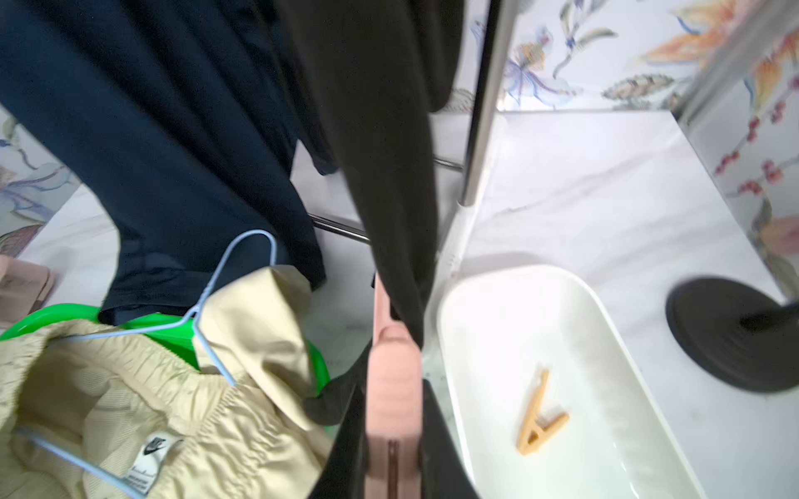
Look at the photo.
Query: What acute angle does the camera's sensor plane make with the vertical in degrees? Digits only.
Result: 59
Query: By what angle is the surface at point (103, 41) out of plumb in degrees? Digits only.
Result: 9
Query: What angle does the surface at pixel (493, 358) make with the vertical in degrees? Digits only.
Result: 90
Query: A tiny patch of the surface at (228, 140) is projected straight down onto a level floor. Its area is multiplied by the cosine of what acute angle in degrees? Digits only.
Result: 83
